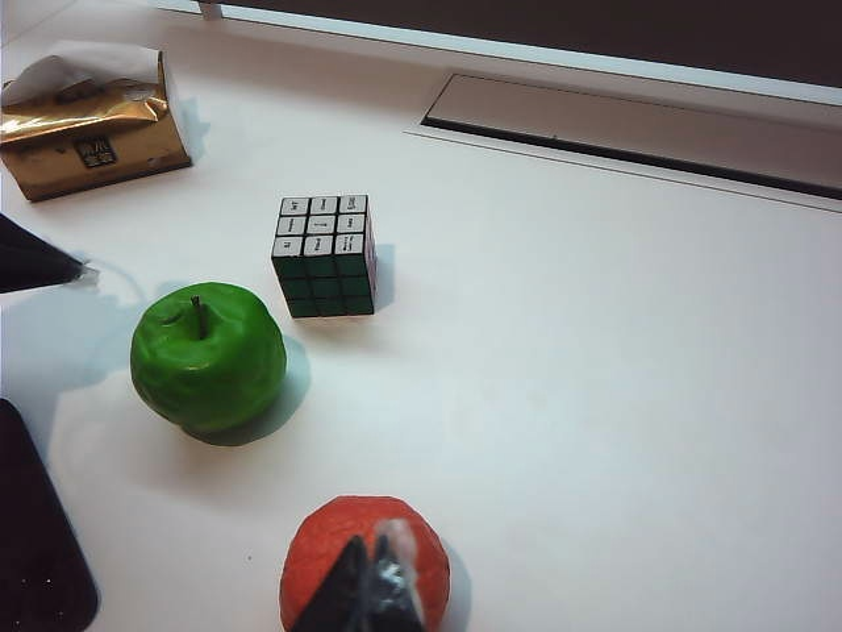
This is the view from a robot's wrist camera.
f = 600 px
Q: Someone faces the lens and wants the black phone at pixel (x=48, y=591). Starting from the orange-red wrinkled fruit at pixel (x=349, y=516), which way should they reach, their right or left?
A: right
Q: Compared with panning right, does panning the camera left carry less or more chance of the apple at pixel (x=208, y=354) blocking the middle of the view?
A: more
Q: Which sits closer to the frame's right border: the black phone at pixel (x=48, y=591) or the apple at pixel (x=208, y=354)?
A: the apple
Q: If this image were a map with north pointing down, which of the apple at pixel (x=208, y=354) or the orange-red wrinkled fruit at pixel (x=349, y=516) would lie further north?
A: the orange-red wrinkled fruit
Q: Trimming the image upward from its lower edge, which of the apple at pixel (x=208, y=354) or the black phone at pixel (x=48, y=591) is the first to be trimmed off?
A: the black phone
